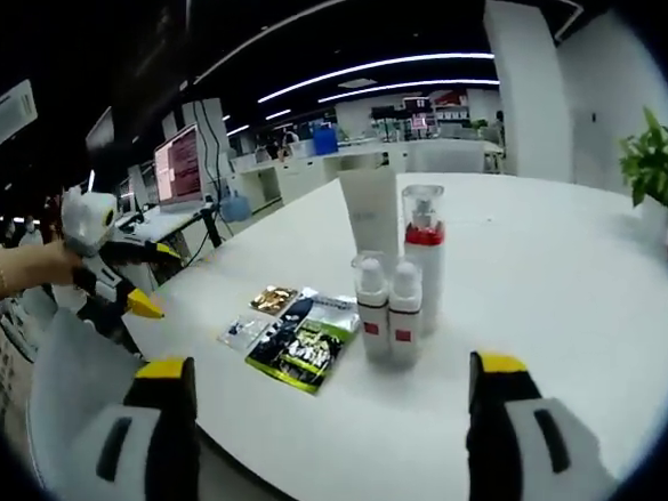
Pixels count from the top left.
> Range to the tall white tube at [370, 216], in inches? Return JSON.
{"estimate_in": 9.2}
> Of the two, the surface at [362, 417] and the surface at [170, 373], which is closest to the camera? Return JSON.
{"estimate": "surface at [170, 373]"}
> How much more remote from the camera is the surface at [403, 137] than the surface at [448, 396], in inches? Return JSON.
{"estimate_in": 175.7}
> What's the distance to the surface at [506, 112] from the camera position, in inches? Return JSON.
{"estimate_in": 73.2}
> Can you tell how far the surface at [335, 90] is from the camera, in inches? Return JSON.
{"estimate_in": 199.4}
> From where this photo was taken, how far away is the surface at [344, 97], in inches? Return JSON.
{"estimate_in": 207.0}
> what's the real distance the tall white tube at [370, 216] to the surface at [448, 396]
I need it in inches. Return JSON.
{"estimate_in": 7.7}
